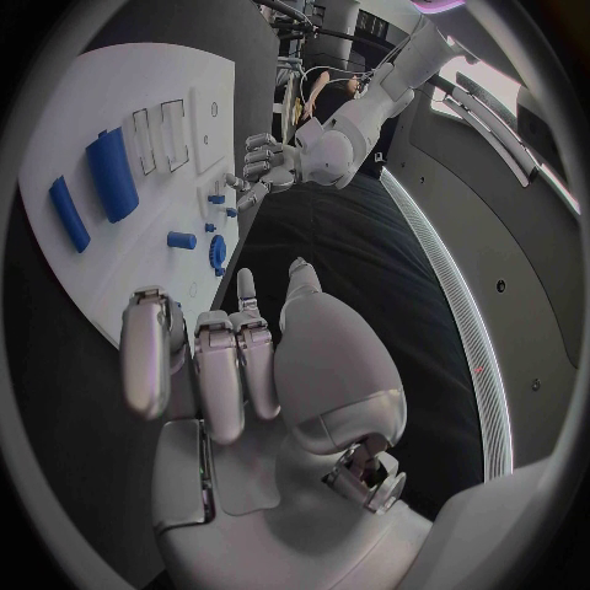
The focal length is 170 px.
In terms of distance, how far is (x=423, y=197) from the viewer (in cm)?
160.0

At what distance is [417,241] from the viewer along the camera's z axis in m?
1.52

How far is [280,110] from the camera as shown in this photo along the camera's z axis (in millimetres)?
1147

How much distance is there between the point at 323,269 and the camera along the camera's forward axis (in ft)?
3.10

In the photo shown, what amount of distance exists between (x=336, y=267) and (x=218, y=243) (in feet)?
2.60

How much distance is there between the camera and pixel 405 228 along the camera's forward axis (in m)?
1.61

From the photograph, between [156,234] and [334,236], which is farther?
[334,236]

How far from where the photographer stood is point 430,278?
47.21 inches

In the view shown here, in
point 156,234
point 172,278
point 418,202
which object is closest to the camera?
point 156,234

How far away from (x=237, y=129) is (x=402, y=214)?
2.32 metres

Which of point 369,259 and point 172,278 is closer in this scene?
point 172,278

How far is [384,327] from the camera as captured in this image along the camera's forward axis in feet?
2.71

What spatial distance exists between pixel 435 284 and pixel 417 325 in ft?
2.08

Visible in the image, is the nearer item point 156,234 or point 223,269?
point 156,234

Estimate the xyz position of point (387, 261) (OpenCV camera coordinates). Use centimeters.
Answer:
(75.1, -20.4, 114.2)

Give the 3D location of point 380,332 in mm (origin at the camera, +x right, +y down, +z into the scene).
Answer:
(477, 161, 796)

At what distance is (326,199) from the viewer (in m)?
1.45

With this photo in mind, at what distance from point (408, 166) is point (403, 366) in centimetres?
254.3

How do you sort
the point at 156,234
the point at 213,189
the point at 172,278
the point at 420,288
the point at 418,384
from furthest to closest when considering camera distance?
the point at 420,288
the point at 418,384
the point at 213,189
the point at 172,278
the point at 156,234

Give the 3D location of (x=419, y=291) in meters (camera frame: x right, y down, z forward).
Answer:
(0.998, -0.015, 1.054)

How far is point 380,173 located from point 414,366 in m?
3.19

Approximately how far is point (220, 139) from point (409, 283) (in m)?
1.34

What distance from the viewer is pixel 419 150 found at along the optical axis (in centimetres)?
159.9
